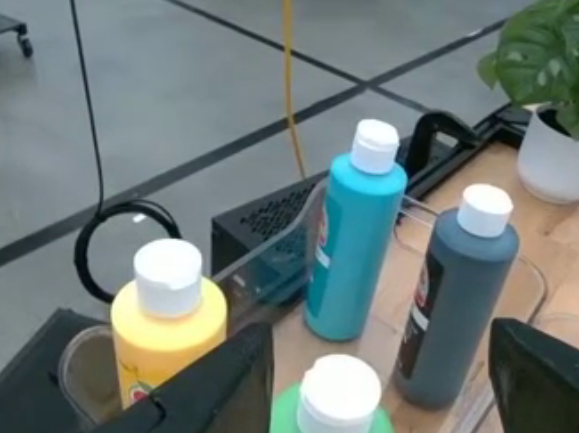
1. Reading this image like a line of Arabic text, which would you reach first, the white cap at <341, 391> or the yellow bottle at <170, 305>?
the white cap
2. Would nudging the camera rightward bring the yellow bottle at <170, 305> closer to the middle of the view?
no
3. If each object's y is its pixel distance from the top edge of the image, which is farther from zero, the yellow bottle at <170, 305> or the white cap at <341, 391>?
the white cap
